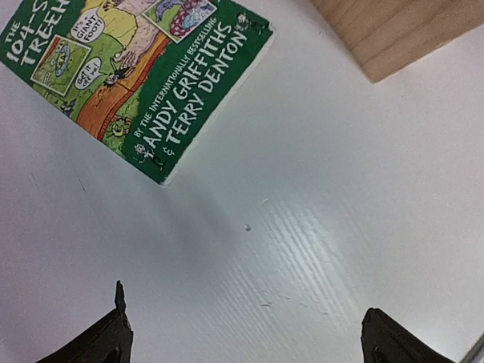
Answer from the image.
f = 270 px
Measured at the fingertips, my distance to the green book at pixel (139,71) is 16.1 cm.
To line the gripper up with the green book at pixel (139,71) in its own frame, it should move 7.2 cm left and 8.9 cm up.
